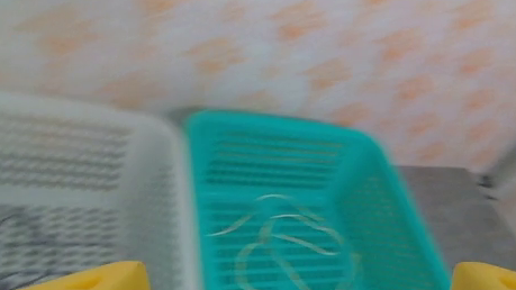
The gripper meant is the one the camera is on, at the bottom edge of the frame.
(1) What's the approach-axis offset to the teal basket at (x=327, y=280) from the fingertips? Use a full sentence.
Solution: Projected onto the approach axis, the distance from the fingertips to the teal basket at (x=327, y=280) comes to 313 millimetres.
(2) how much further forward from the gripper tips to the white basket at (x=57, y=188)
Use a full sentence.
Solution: Measured along the approach axis, the fingertips are short of the white basket at (x=57, y=188) by 290 millimetres.
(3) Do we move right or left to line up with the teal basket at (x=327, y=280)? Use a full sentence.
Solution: With respect to the fingers, the teal basket at (x=327, y=280) is located on the right.
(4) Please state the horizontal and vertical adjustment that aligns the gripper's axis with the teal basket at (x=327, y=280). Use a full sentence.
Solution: It's 34 millimetres right and 322 millimetres down in the gripper's frame.
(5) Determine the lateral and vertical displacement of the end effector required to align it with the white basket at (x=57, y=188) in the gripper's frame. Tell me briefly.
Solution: Move 240 millimetres left and 180 millimetres down.
